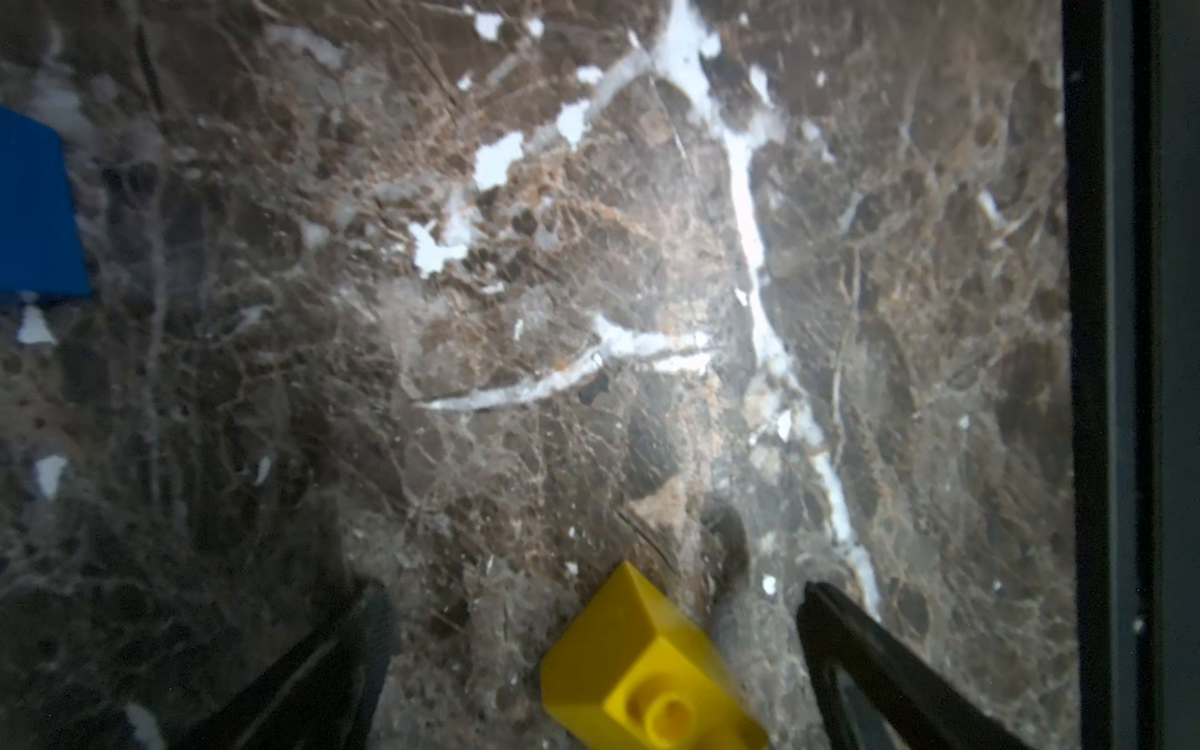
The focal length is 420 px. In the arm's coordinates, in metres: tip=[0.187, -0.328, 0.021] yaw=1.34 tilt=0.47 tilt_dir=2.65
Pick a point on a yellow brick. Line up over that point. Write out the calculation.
Yellow brick: at (642, 670)
Where the gripper would land: (588, 597)
Offset right in the picture ≈ 0.008 m
Offset up in the picture ≈ -0.001 m
Picture right, in the arm's axes = (cos(yaw), sin(yaw)) = (cos(1.34), sin(1.34)) = (0.229, 0.973)
Picture up, in the arm's axes = (-sin(yaw), cos(yaw)) = (-0.973, 0.229)
Move = offset right × picture right + offset up × picture up = 0.008 × (0.229, 0.973) + (-0.001) × (-0.973, 0.229) = (0.003, 0.008) m
New position = tip + move = (0.187, -0.328) + (0.003, 0.008) = (0.190, -0.320) m
Distance to move = √(0.003² + 0.008²) = 0.009 m
Already lined up (within 0.02 m)? 0.009 < 0.02, so yes
